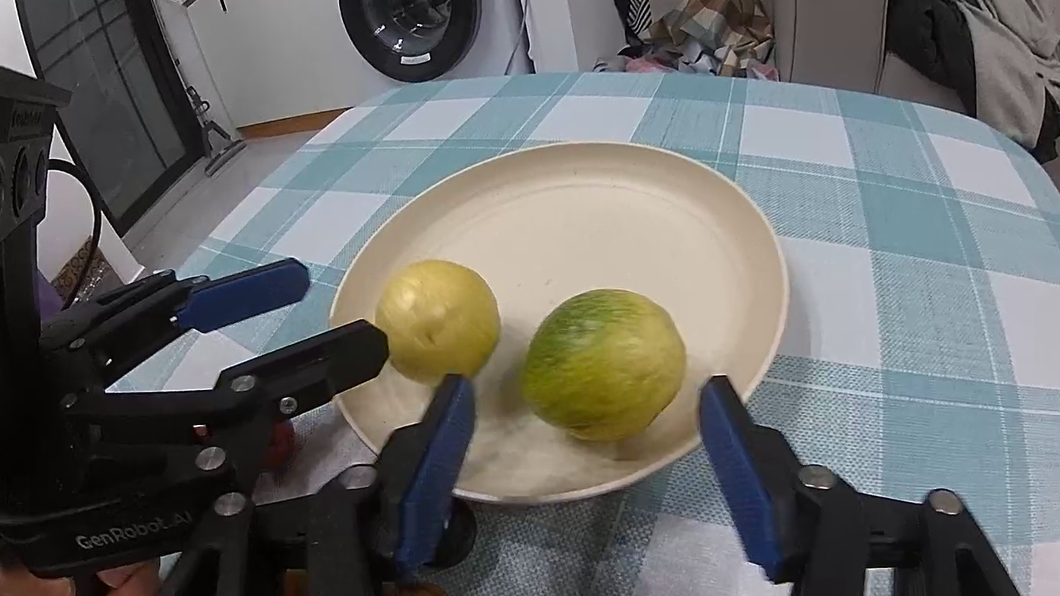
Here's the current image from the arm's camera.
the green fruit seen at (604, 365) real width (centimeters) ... 4.5
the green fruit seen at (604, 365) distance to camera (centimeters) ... 12.6
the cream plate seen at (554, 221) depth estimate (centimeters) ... 24.3
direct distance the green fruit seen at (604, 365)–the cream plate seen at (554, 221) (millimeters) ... 129
